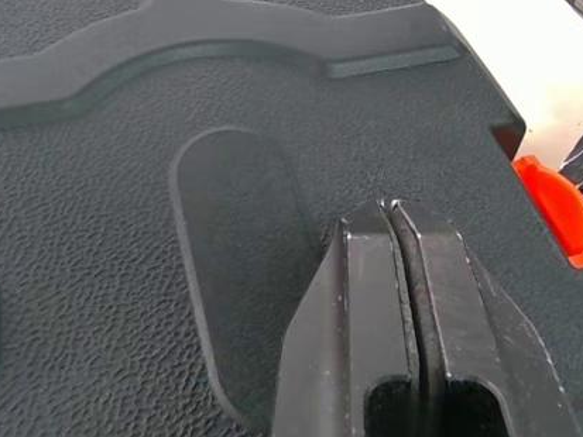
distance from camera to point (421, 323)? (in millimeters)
Estimated at 64 mm.

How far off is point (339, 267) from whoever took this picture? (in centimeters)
The camera is 7.6 cm from point (339, 267).

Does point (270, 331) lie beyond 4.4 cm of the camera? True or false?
True.

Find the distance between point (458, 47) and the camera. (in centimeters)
Estimated at 13.4 cm.

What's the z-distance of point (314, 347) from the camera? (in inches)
It's about 2.5 in away.

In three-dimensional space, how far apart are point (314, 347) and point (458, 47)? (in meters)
It comes to 0.099 m.

